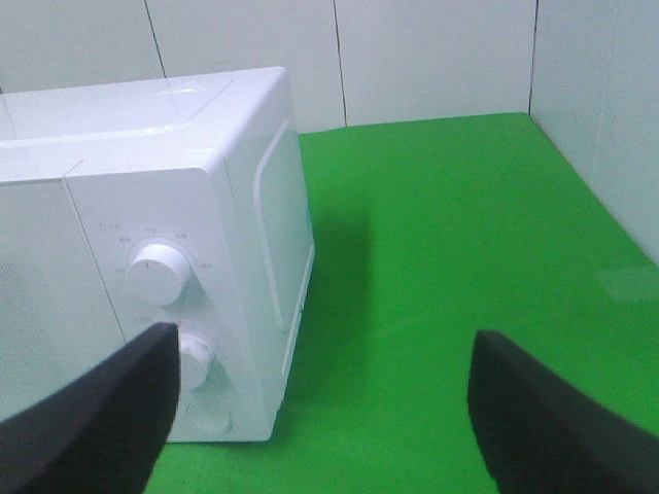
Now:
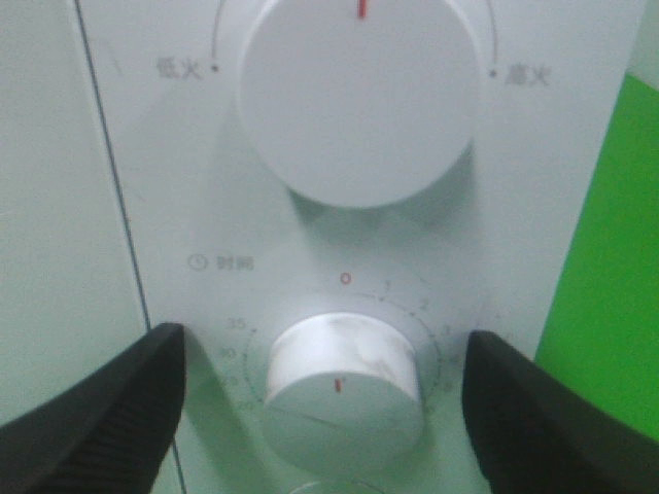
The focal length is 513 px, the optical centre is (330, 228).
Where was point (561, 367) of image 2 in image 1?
[368, 354]
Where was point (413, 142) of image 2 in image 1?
[166, 289]
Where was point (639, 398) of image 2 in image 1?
[403, 368]
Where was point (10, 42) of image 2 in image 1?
[75, 270]
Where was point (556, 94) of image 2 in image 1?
[213, 268]
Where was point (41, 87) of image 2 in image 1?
[83, 279]
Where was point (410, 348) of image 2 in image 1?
[204, 343]
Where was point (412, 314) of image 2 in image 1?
[203, 331]
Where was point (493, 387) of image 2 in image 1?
on the gripper
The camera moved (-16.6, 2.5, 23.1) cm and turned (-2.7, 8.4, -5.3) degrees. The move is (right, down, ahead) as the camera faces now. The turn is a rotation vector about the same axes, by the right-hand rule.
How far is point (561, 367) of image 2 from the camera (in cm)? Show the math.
In image 1: (368, 354)
Lens distortion: small
Corrected for the turn = (368, 354) rotated by (2.7, -8.4, 5.3) degrees = (282, 328)
Shift in x = 282 - 561 = -279 px
Pixels from centre = 282 - 330 = -48 px
Depth = (focal length · move right - pixels from centre · move ahead) / shift = (513 · (-16.6) - (-48) · 23.1) / (-279) = (-8515.8 - (-1108.8)) / (-279) = -7407 / (-279) = 26.5 cm
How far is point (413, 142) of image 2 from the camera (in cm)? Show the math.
In image 1: (166, 289)
Lens distortion: small
Corrected for the turn = (166, 289) rotated by (2.7, -8.4, 5.3) degrees = (75, 248)
Shift in x = 75 - 413 = -338 px
Pixels from centre = 75 - 330 = -255 px
Depth = (focal length · move right - pixels from centre · move ahead) / shift = (513 · (-16.6) - (-255) · 23.1) / (-338) = (-8515.8 - (-5890.5)) / (-338) = -2625.3 / (-338) = 7.8 cm
